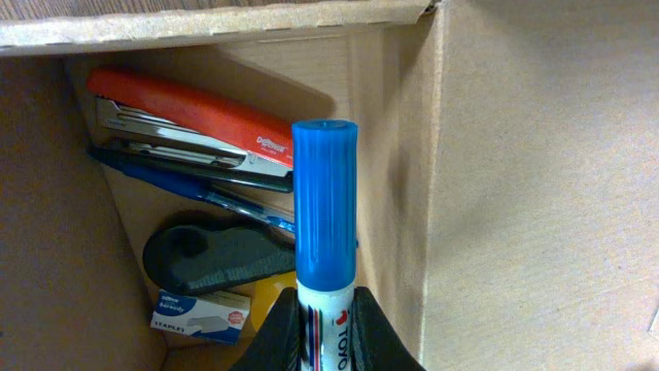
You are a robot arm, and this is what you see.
Which of these is closer to the viewer: the red stapler or the small blue-and-white staple box?
The red stapler

Say which is nearer to the lens: the white marker or the blue pen.
The white marker

What's the real length of the small blue-and-white staple box, longest dimension?
About 2.0 in

